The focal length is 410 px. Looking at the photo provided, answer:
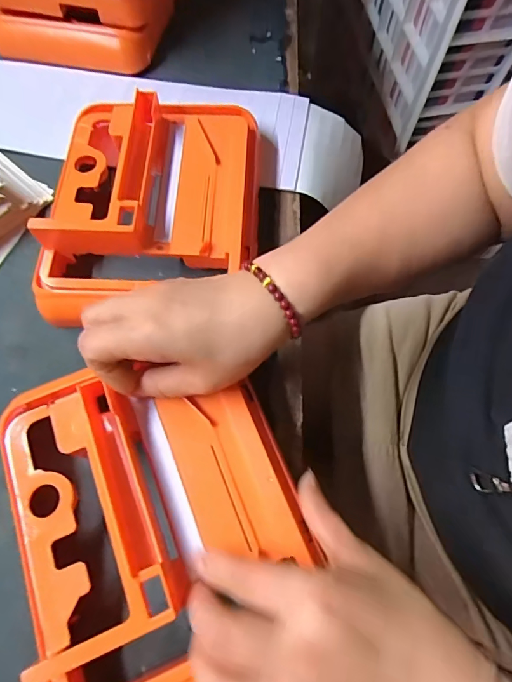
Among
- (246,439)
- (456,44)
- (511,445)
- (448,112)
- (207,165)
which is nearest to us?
(511,445)

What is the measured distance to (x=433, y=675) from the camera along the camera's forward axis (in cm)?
18.1

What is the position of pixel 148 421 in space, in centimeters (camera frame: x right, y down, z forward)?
(-7.3, 5.5, 27.7)

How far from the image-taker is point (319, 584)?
0.198 metres

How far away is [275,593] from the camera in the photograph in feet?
0.659

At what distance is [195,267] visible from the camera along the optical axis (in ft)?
1.116

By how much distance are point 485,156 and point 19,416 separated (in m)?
0.346

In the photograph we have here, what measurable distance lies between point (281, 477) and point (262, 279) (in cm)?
12.5

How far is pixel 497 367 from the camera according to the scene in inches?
8.71

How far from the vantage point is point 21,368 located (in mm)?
328

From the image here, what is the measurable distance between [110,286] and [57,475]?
14.0 centimetres

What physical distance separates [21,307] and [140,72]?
11.53 inches

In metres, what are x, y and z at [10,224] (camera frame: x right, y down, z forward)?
(-0.212, -0.101, 0.354)

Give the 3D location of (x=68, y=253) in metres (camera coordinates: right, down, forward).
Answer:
(-0.153, -0.071, 0.334)

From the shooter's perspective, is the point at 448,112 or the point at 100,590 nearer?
the point at 100,590

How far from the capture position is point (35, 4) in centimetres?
40.5

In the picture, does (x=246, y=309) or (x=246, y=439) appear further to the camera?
(x=246, y=439)

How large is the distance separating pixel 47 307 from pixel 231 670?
26.7 centimetres

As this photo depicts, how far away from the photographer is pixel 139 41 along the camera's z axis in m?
0.425

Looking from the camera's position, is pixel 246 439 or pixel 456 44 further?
pixel 456 44

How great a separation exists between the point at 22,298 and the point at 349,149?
1.210ft

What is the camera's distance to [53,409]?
270 mm

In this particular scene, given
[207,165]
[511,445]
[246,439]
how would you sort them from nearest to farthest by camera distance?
1. [511,445]
2. [246,439]
3. [207,165]
